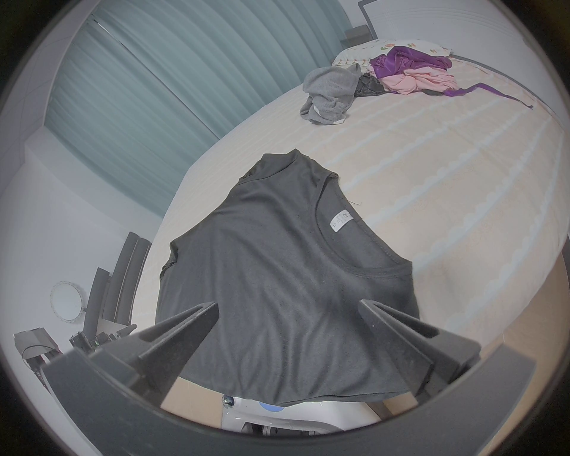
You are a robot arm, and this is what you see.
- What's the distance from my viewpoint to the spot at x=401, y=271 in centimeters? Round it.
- 14cm
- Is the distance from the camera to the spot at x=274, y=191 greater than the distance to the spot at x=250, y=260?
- yes
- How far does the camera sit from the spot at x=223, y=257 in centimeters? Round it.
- 30cm
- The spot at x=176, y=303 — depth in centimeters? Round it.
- 32cm
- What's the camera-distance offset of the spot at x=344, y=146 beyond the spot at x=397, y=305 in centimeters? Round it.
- 16cm
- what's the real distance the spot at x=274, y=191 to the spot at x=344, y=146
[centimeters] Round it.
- 17cm
